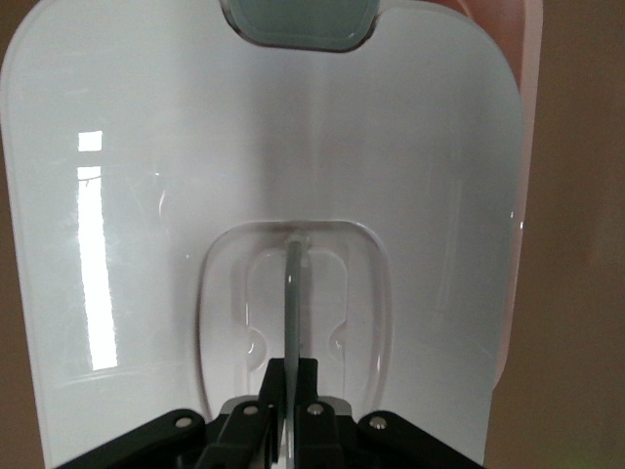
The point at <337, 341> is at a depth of 23.2 cm.
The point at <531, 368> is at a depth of 39.8 cm.
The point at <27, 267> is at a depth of 18.7 cm.
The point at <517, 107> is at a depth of 22.5 cm.
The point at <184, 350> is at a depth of 21.5 cm.
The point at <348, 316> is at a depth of 23.1 cm.
